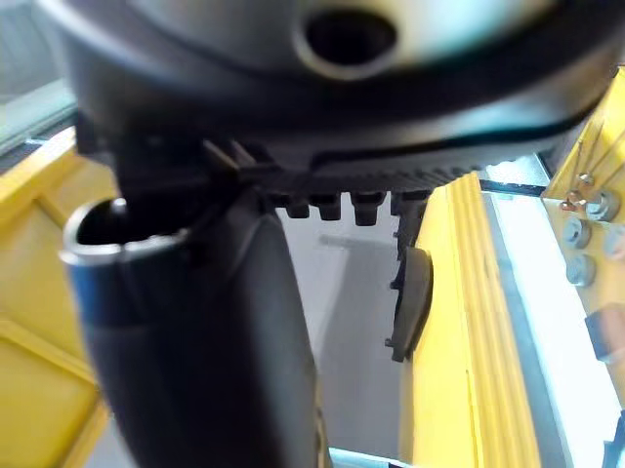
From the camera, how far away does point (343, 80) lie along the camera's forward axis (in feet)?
0.146

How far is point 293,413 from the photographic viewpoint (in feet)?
0.219

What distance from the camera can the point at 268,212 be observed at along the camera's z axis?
0.213ft

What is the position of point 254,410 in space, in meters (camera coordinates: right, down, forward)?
(-0.012, 0.032, 0.057)

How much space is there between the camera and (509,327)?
0.263 metres

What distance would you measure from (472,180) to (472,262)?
121 millimetres

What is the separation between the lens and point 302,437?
7.2 centimetres

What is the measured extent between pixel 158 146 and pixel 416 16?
45mm

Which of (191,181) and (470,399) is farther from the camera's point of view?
(470,399)

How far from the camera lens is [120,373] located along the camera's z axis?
46 millimetres

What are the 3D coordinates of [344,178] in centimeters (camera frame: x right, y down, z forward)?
(0.6, -1.4, 6.6)

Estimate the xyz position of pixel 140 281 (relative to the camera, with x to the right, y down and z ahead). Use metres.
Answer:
(-0.025, 0.006, 0.043)

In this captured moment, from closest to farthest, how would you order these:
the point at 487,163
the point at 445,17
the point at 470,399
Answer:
the point at 445,17 → the point at 487,163 → the point at 470,399

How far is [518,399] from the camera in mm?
230

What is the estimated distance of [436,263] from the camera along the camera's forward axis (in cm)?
38.7

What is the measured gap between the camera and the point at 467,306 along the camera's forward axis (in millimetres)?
275

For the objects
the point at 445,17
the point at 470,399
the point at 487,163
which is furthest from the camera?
the point at 470,399

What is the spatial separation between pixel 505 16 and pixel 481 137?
1.8cm

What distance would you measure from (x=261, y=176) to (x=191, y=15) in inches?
1.18

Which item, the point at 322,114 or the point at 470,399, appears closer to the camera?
the point at 322,114

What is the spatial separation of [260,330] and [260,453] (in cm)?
2.7

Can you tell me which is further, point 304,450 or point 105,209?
point 304,450
